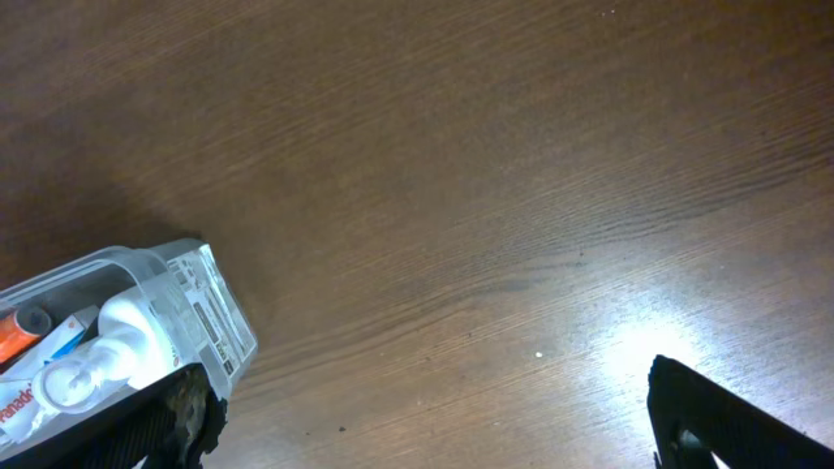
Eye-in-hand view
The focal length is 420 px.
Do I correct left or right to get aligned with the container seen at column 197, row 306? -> left
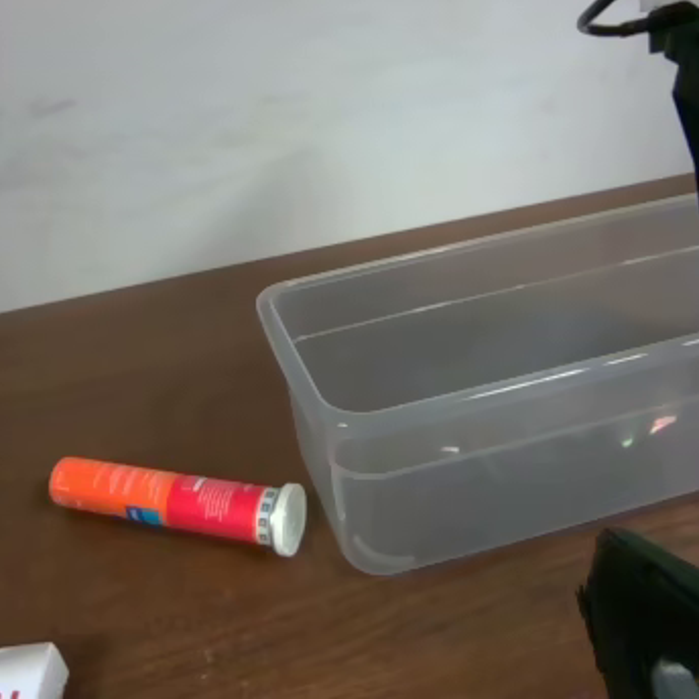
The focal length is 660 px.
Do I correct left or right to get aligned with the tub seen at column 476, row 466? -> right
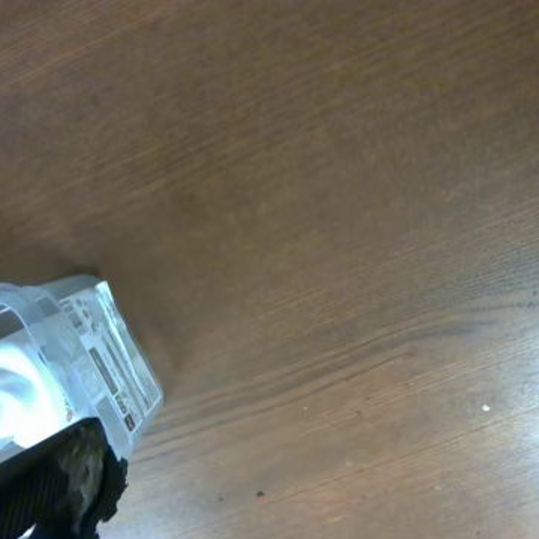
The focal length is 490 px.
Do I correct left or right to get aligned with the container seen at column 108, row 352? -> left
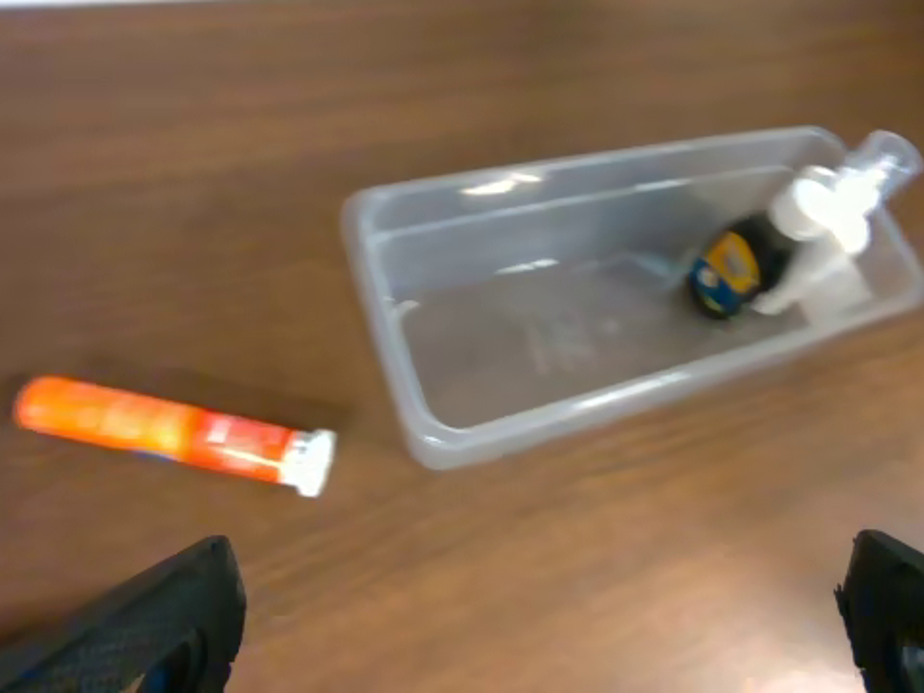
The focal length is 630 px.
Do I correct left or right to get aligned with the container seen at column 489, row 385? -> left
